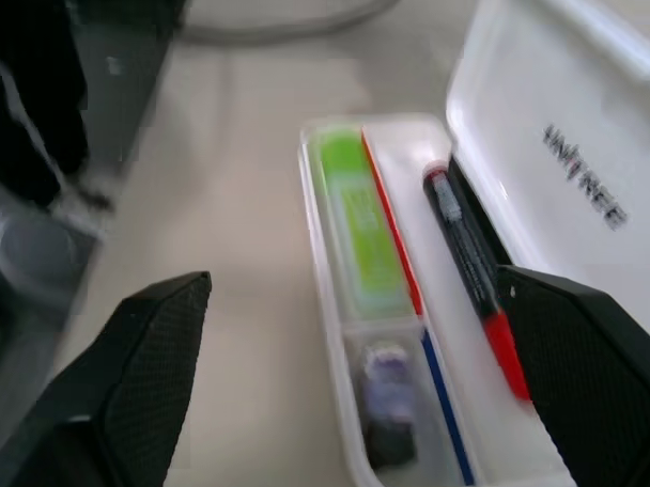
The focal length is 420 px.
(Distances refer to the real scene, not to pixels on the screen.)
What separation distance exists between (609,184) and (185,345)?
133 mm

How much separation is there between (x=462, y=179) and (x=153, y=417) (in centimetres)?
17.2

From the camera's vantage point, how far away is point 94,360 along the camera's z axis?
6.0cm

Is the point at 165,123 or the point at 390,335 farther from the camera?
the point at 165,123

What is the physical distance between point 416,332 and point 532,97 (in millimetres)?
102

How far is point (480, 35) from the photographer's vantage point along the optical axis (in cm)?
19.2

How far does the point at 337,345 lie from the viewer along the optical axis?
5.91 inches

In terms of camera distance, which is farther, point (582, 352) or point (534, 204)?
point (534, 204)

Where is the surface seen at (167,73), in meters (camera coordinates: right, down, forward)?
(-0.112, -0.121, 0.299)

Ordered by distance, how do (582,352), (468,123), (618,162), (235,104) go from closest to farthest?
(582,352) < (618,162) < (468,123) < (235,104)

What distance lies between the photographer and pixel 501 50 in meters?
0.182

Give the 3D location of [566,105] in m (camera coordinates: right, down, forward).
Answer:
(0.084, -0.048, 0.148)

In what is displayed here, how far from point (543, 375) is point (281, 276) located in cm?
12.6

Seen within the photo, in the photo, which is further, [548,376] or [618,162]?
[618,162]

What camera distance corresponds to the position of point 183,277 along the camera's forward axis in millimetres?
95

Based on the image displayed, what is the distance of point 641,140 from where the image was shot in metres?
0.120

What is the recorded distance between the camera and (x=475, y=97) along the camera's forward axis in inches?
8.16

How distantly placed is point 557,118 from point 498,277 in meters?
0.085

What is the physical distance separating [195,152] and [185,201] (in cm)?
4.0

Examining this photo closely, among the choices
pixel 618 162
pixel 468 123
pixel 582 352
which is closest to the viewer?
pixel 582 352

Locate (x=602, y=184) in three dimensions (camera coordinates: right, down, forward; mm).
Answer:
(89, -19, 135)

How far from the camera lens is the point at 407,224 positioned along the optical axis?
20.6 centimetres

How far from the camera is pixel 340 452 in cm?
14.5
